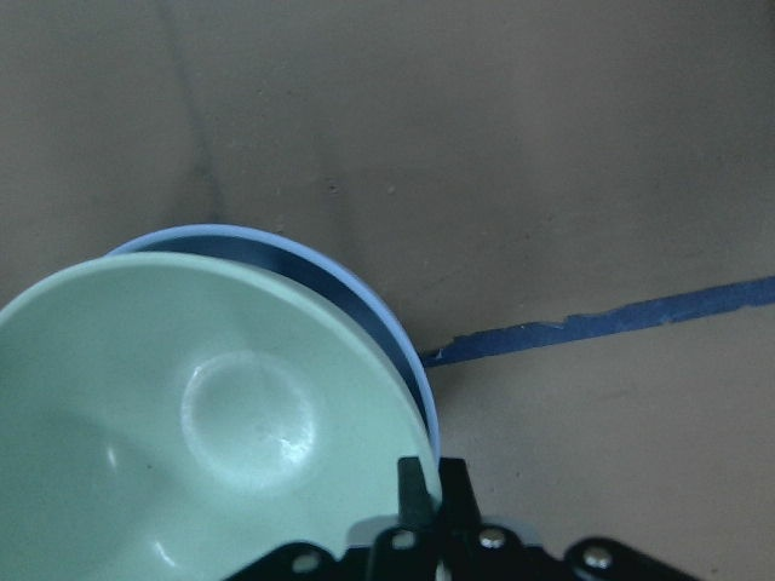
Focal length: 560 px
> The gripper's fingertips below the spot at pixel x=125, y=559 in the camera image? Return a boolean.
false
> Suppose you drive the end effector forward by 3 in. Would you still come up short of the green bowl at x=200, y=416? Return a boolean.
false
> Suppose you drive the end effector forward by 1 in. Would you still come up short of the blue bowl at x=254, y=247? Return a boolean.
true
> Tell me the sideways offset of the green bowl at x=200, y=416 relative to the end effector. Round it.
8 cm to the left
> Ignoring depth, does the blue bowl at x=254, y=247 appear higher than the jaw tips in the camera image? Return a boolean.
true
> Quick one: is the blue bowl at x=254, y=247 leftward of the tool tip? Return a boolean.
true
